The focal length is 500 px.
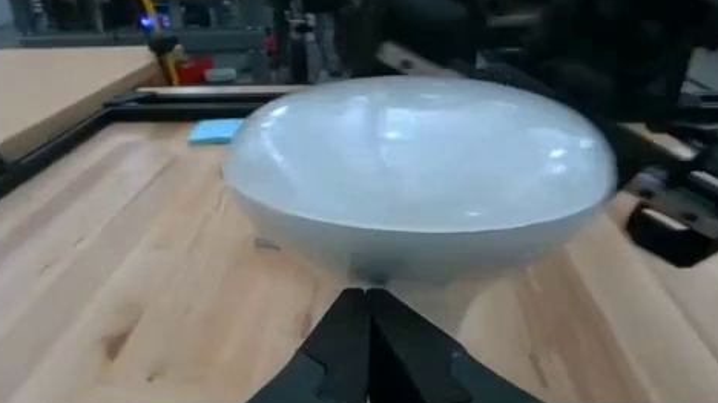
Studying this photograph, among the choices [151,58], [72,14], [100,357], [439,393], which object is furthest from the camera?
[72,14]

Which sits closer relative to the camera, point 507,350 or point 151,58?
point 507,350

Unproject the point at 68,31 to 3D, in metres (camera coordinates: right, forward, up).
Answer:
(-1.461, 2.434, 0.856)

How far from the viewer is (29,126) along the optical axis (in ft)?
1.874

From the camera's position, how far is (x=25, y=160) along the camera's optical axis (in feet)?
1.567

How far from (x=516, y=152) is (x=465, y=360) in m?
0.063

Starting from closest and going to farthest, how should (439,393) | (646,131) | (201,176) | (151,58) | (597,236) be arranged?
(439,393) < (597,236) < (201,176) < (646,131) < (151,58)

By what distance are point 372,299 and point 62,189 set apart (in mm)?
464

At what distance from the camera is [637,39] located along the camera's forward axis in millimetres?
211

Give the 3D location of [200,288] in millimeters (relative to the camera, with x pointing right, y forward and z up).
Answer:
(-107, 326, -59)

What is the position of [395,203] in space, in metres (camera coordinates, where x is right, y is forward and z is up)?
(0.007, 0.103, 0.000)

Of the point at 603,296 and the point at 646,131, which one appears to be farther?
the point at 646,131

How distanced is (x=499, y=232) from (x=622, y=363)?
0.726ft

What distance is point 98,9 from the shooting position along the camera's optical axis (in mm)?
2483

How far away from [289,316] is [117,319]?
0.356 feet

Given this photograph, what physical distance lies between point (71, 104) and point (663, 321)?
27.10 inches

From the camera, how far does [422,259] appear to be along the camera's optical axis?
0.103 metres

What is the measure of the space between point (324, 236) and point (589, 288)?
0.280 meters

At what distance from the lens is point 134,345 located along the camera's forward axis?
279mm

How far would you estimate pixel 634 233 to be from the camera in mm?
254

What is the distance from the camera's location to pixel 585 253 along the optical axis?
367 mm

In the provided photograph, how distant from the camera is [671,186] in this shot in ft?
0.743
